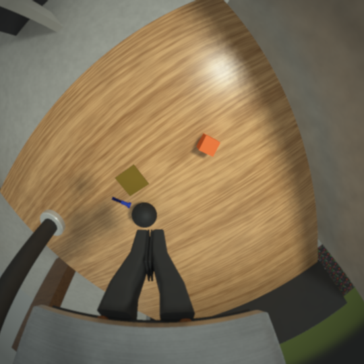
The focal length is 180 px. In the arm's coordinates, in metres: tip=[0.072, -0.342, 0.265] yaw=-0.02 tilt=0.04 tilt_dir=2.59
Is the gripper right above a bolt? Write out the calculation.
Bolt: at (122, 202)
Where the gripper would land: (163, 148)
Offset right in the picture ≈ -0.101 m
Offset up in the picture ≈ -0.128 m
Picture right, in the arm's axes = (cos(yaw), sin(yaw)) = (cos(-0.02), sin(-0.02)) = (1.000, -0.020)
Picture up, in the arm's axes = (-sin(yaw), cos(yaw)) = (0.020, 1.000)
Move = offset right · picture right + offset up · picture up = -0.101 · (1.000, -0.020) + (-0.128) · (0.020, 1.000) = (-0.104, -0.126) m
Target = tip + move = (0.072, -0.342) + (-0.104, -0.126) = (-0.032, -0.468) m
Distance to move = √((-0.104)² + (-0.126)²) = 0.163 m
Lined up (within 0.02 m)? 0.163 ≥ 0.02, so no
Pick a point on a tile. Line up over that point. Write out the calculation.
Tile: at (131, 180)
Where the gripper would land: (163, 148)
Offset right in the picture ≈ -0.075 m
Offset up in the picture ≈ -0.074 m
Picture right, in the arm's axes = (cos(yaw), sin(yaw)) = (cos(-0.02), sin(-0.02)) = (1.000, -0.020)
Picture up, in the arm's axes = (-sin(yaw), cos(yaw)) = (0.020, 1.000)
Move = offset right · picture right + offset up · picture up = -0.075 · (1.000, -0.020) + (-0.074) · (0.020, 1.000) = (-0.076, -0.072) m
Target = tip + move = (0.072, -0.342) + (-0.076, -0.072) = (-0.004, -0.414) m
Distance to move = √((-0.076)² + (-0.072)²) = 0.105 m
Lined up to begin with (within 0.02 m)? 0.105 ≥ 0.02, so no
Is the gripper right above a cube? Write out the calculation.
Cube: at (207, 145)
Where the gripper would land: (163, 148)
Offset right in the picture ≈ 0.090 m
Offset up in the picture ≈ 0.016 m
Picture right, in the arm's axes = (cos(yaw), sin(yaw)) = (cos(-0.02), sin(-0.02)) = (1.000, -0.020)
Picture up, in the arm's axes = (-sin(yaw), cos(yaw)) = (0.020, 1.000)
Move = offset right · picture right + offset up · picture up = 0.090 · (1.000, -0.020) + 0.016 · (0.020, 1.000) = (0.090, 0.014) m
Target = tip + move = (0.072, -0.342) + (0.090, 0.014) = (0.162, -0.328) m
Distance to move = √(0.090² + 0.014²) = 0.091 m
Lined up (within 0.02 m)? 0.091 ≥ 0.02, so no
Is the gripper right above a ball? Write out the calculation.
Ball: at (144, 215)
Where the gripper would land: (163, 148)
Offset right in the picture ≈ -0.041 m
Offset up in the picture ≈ -0.134 m
Picture right, in the arm's axes = (cos(yaw), sin(yaw)) = (cos(-0.02), sin(-0.02)) = (1.000, -0.020)
Picture up, in the arm's axes = (-sin(yaw), cos(yaw)) = (0.020, 1.000)
Move = offset right · picture right + offset up · picture up = -0.041 · (1.000, -0.020) + (-0.134) · (0.020, 1.000) = (-0.044, -0.133) m
Target = tip + move = (0.072, -0.342) + (-0.044, -0.133) = (0.028, -0.475) m
Distance to move = √((-0.044)² + (-0.133)²) = 0.140 m
Lined up (within 0.02 m)? 0.140 ≥ 0.02, so no
